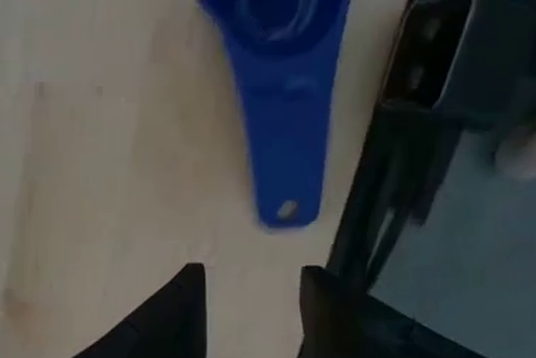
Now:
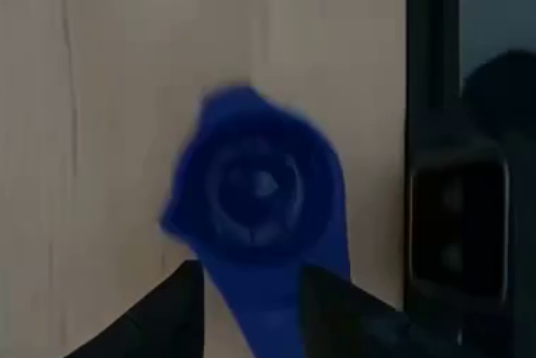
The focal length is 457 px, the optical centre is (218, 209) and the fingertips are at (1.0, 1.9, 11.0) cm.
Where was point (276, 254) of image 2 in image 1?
[281, 53]
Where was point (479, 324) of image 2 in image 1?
[417, 131]
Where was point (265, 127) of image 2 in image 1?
out of view
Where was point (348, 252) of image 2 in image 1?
[338, 64]
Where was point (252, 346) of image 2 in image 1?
[247, 117]
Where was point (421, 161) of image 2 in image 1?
[419, 0]
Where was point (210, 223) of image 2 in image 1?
[234, 6]
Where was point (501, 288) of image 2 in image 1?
[440, 98]
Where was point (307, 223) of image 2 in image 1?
[311, 31]
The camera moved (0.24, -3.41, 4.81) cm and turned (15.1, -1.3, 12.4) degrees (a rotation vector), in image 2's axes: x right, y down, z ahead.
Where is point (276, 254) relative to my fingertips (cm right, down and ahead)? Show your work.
Match in image 1: (281, 53)
Lens distortion: small
Corrected for the turn = (281, 53) rotated by (-15.1, 1.3, -12.4) degrees = (267, 168)
Parallax in y = 168 - 254 = -86 px
Pixels from centre = 168 - 209 = -41 px
Depth = (focal length * move down - pixels from centre * move ahead) / parallax = (457 * (-3.41) - (-41) * 4.81) / (-86) = (-1558.37 - (-197.21)) / (-86) = -1361.16 / (-86) = 15.8 cm
Right of the camera = (x - centre x) * depth / focal length = (276 - 218) * 15.8 / 457 = 2.0 cm
Down from the camera = (y - centre y) * depth / focal length = (254 - 209) * 15.8 / 457 = 1.6 cm
Offset = (right, down, depth) - fingertips = (2.0, 1.6, 15.8) - (1.0, 1.9, 11.0) = (1.0, -0.3, 4.8) cm
Between the fingers? no
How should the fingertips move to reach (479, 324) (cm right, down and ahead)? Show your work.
Match in image 1: (417, 131)
Lens distortion: small
Corrected for the turn = (417, 131) rotated by (-15.1, 1.3, -12.4) degrees = (417, 210)
Parallax in y = 210 - 324 = -114 px
Pixels from centre = 210 - 209 = 1 px
Depth = (focal length * move down - pixels from centre * move ahead) / parallax = (457 * (-3.41) - 1 * 4.81) / (-114) = (-1558.37 - 4.81) / (-114) = -1563.18 / (-114) = 13.7 cm
Right of the camera = (x - centre x) * depth / focal length = (479 - 218) * 13.7 / 457 = 7.8 cm
Down from the camera = (y - centre y) * depth / focal length = (324 - 209) * 13.7 / 457 = 3.4 cm
Offset = (right, down, depth) - fingertips = (7.8, 3.4, 13.7) - (1.0, 1.9, 11.0) = (6.8, 1.5, 2.7) cm
Between the fingers? no
